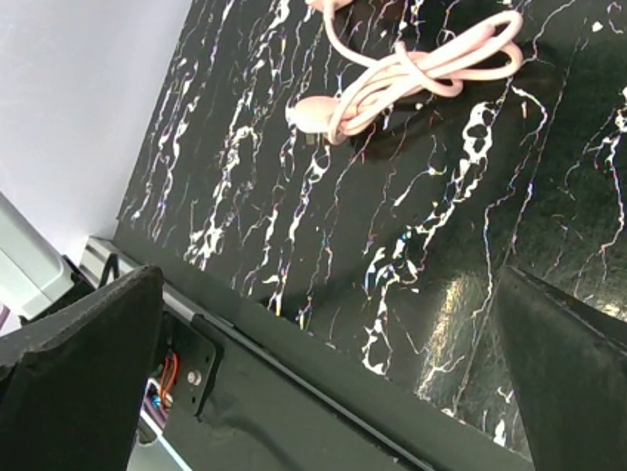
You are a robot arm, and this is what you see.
Q: Relative to the camera, is the spot at (x=457, y=366) farther off than the spot at (x=99, y=264)?
A) Yes
B) No
A: B)
Q: The spot at (x=351, y=363) closer than 0.3m to the lens?
A) Yes
B) No
A: B)
Q: What's the as-the-crow-flies distance from the spot at (x=37, y=301) to the spot at (x=292, y=126)?
A) 0.271m
B) 0.499m
A: A)
Q: As seen in the photo, which lies farther from the camera: the spot at (x=37, y=301) or the spot at (x=500, y=354)?
A) the spot at (x=500, y=354)
B) the spot at (x=37, y=301)
A: B)
